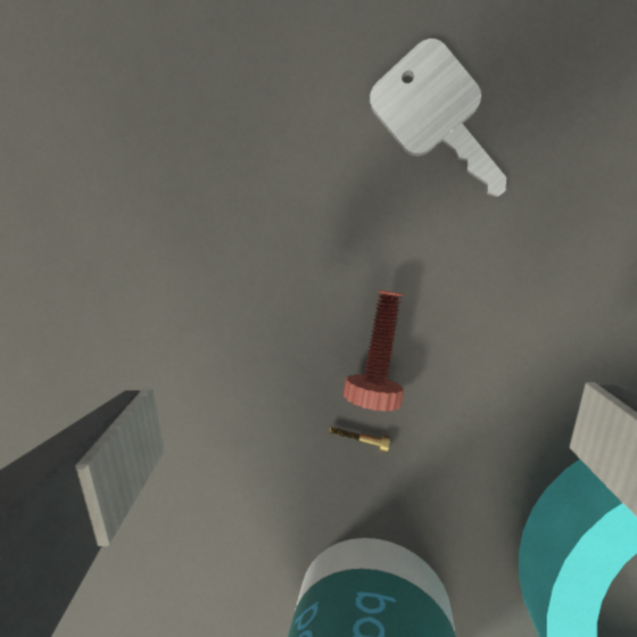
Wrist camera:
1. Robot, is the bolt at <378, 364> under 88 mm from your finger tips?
yes
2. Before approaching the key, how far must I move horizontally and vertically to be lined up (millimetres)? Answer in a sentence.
To point right at the key, I need to shift 25 mm right and 72 mm up.
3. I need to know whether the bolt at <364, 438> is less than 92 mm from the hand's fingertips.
yes
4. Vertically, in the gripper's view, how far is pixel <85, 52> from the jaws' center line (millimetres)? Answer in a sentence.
On the wrist cam picture, pixel <85, 52> is away from where the fingers aim, vertically, by 96 mm up.
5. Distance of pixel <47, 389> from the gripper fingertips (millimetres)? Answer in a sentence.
The distance separating pixel <47, 389> from the fingertips is 146 mm.
